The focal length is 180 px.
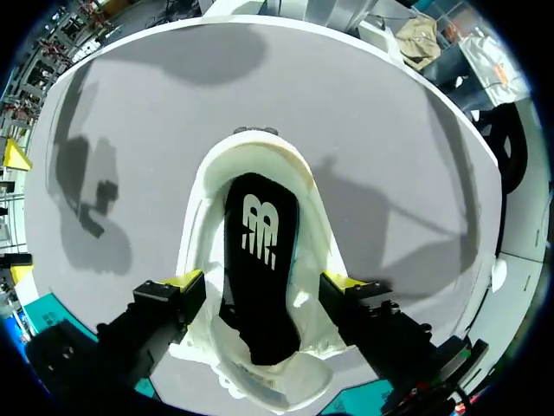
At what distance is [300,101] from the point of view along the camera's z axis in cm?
18.2

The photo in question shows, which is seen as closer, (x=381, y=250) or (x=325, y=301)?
(x=325, y=301)

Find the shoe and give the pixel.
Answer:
(259, 154)

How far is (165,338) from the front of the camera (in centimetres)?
4.9

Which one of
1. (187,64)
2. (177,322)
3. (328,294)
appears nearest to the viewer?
(177,322)

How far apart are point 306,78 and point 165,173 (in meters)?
0.201

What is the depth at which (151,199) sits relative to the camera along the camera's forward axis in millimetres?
176

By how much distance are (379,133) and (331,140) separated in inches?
2.89

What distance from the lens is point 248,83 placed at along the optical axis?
17.8cm

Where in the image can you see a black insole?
[259,261]

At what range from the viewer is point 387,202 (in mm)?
192

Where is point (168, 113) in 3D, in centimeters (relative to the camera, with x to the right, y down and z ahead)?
(-12.2, -11.1, 17.3)

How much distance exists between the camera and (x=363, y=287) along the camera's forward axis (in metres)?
0.070

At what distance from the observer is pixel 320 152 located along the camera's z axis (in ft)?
0.609

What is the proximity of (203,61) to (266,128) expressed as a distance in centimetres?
13.7

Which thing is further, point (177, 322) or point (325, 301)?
point (325, 301)

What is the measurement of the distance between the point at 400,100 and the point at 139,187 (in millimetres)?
378

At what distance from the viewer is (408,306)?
0.203 m

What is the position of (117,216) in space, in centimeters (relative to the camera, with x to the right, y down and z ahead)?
(-19.6, 1.1, 17.3)
